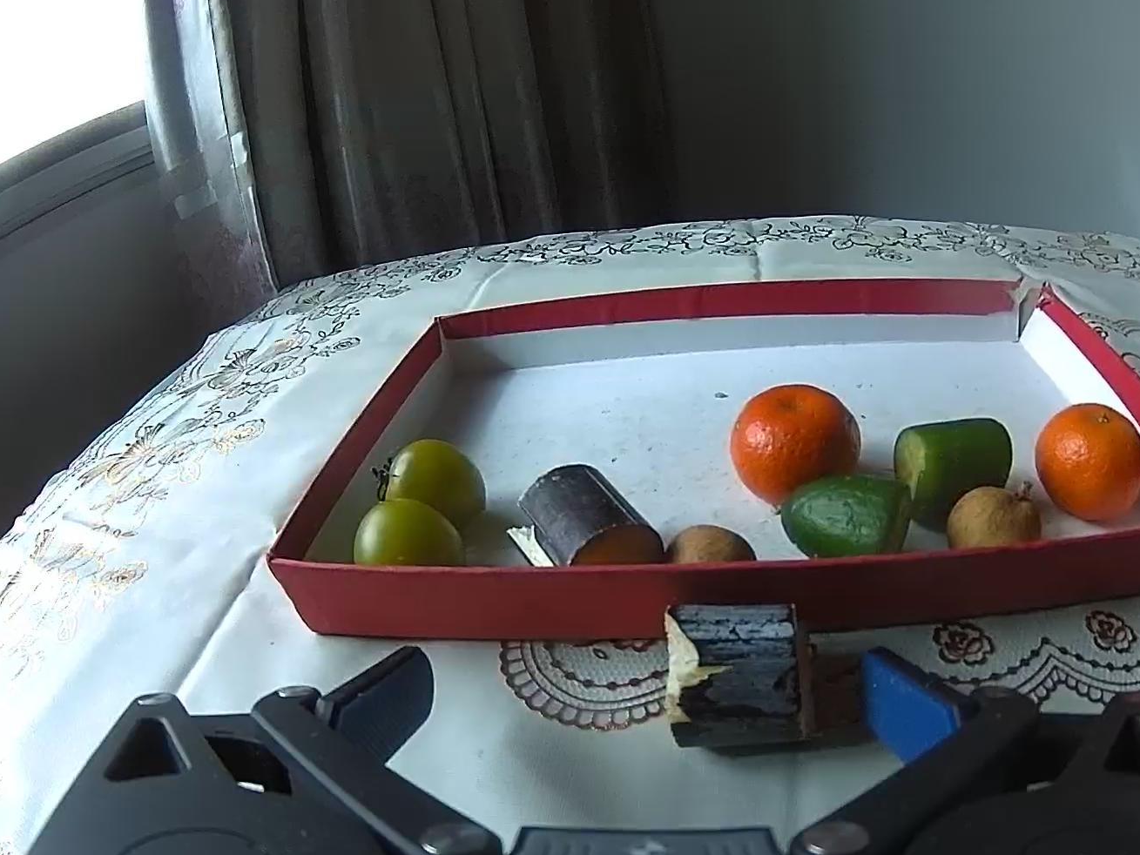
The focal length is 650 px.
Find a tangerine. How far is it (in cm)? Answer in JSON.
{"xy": [792, 437], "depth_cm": 20.5}
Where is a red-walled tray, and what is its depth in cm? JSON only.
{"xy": [632, 386], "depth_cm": 30.0}
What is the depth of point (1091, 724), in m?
0.082
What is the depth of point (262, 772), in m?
0.082
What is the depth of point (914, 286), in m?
0.302
